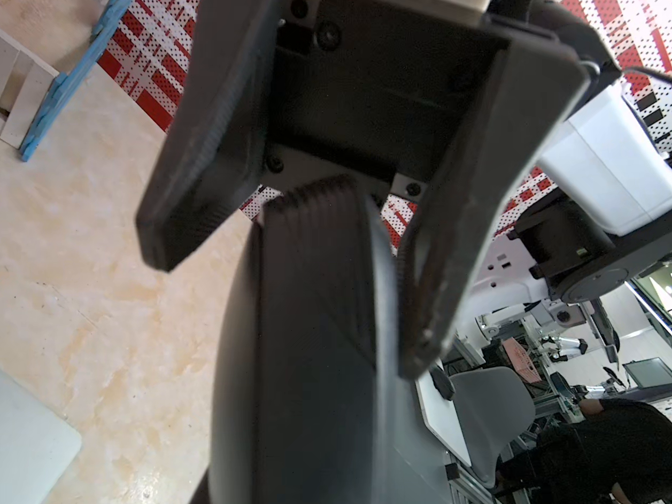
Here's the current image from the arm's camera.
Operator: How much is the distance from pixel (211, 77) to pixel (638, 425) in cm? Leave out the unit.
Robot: 287.6
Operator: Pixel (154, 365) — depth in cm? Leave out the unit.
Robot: 35.4
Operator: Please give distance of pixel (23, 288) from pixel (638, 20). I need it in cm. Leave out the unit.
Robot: 80.9
